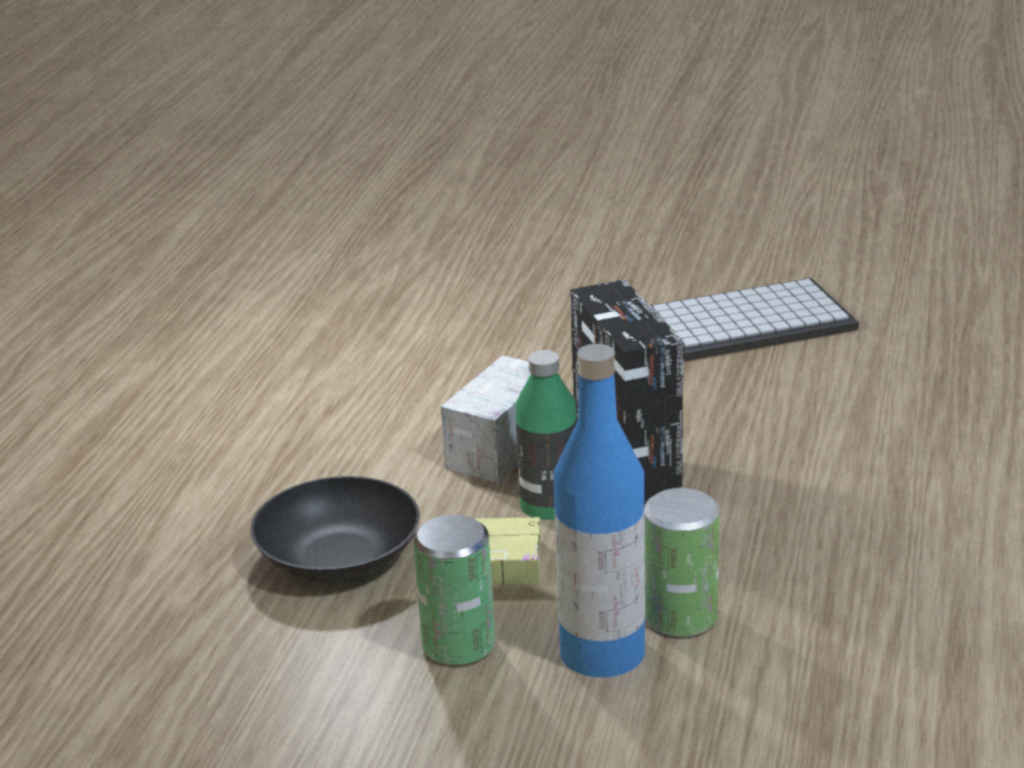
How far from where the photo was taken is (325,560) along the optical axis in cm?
169.9

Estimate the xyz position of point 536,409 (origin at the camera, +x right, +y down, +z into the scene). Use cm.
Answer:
(2.4, 2.5, 169.7)

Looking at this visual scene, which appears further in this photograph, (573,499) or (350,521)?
(350,521)

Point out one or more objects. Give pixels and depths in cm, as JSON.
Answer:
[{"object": "box", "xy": [485, 422], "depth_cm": 178.8}, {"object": "bottle", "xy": [542, 432], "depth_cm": 170.4}]

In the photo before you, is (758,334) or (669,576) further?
(758,334)

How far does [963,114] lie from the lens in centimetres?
270.4

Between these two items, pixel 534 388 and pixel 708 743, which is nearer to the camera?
pixel 708 743

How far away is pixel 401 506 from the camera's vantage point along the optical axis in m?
1.733

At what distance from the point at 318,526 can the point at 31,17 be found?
198.3 centimetres

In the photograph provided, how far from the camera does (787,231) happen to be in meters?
2.346

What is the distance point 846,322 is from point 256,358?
0.703 m

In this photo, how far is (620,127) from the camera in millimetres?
2718

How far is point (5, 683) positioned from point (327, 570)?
0.302 meters

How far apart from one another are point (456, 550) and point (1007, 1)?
213.2 centimetres

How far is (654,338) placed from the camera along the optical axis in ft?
5.408

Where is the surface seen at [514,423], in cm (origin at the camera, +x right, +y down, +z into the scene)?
(0.3, 4.1, 181.8)

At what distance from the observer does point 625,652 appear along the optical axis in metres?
1.522

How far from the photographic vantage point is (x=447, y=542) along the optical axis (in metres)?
1.506
